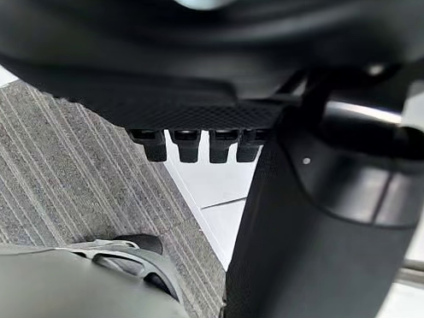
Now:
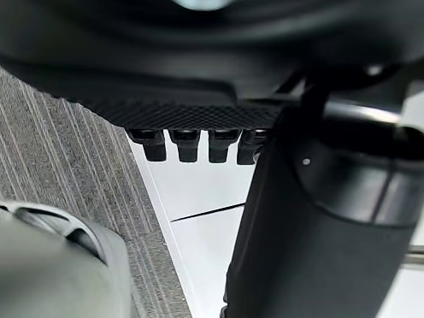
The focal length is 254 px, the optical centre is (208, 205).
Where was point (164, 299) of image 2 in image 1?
[209, 282]
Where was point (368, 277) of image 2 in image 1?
on the gripper
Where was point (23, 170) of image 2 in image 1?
[56, 182]
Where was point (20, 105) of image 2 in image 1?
[39, 119]
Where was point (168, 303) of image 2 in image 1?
[214, 286]
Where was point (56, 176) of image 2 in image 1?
[87, 182]
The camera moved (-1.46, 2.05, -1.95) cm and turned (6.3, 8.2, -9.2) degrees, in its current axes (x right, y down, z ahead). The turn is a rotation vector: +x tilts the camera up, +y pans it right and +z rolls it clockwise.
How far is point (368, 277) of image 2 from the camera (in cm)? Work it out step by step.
Same point in image 1: it moves with the camera, so can't triangulate
Estimated depth: about 4.5 cm
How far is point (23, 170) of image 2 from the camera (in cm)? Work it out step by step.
Same point in image 1: (56, 182)
Lens distortion: small
Corrected for the turn = (56, 182) rotated by (-6.3, -8.2, 9.2) degrees = (8, 180)
Shift in x = 8 - 23 = -15 px
Pixels from centre = 8 - 208 = -200 px
Depth = (focal length * move right - pixels from centre * move ahead) / shift = (254 * (-1.46) - (-200) * (-1.95)) / (-15) = (-370.84 - 390) / (-15) = -760.84 / (-15) = 50.7 cm
